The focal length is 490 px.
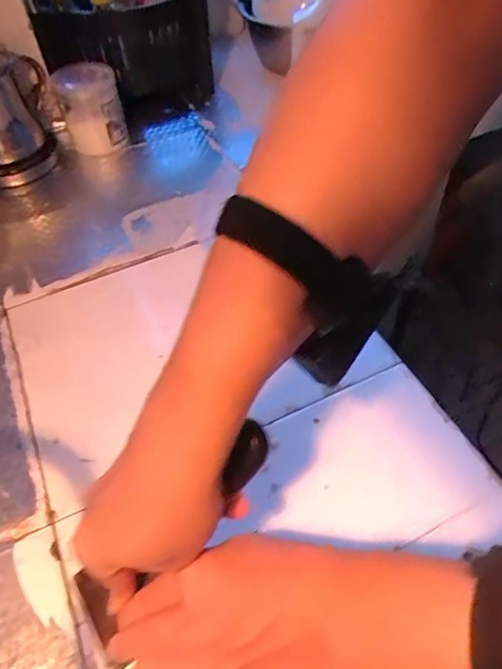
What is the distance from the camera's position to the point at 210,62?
825mm

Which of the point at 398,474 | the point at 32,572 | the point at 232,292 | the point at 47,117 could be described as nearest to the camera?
the point at 232,292

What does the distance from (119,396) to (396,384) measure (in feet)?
1.114

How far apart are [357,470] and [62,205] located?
1.682ft

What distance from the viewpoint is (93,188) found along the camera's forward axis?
0.687m

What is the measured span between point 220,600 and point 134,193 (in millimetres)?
582

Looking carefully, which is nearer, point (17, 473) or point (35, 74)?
point (17, 473)

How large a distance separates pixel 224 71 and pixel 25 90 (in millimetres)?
351

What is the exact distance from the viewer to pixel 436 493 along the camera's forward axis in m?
0.388

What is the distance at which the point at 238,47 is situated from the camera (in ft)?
2.900

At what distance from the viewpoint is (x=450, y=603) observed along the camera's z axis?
232 mm

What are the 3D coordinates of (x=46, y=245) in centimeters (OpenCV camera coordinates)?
(-24.1, -10.5, 58.0)

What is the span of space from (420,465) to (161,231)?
15.41 inches

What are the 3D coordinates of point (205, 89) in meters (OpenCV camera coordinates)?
(-0.077, -0.415, 0.833)

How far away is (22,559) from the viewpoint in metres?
0.365

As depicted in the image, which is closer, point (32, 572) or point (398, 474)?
point (32, 572)

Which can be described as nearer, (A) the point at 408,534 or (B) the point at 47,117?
(A) the point at 408,534

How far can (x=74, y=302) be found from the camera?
0.544 meters

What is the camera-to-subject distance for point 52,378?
558 mm

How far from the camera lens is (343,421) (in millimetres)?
429

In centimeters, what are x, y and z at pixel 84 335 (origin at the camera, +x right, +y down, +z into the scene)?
(-19.1, 0.1, 56.4)

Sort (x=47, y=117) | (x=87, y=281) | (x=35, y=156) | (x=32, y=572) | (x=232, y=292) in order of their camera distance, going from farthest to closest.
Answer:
1. (x=47, y=117)
2. (x=35, y=156)
3. (x=87, y=281)
4. (x=32, y=572)
5. (x=232, y=292)

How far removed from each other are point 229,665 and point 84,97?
66.9 cm
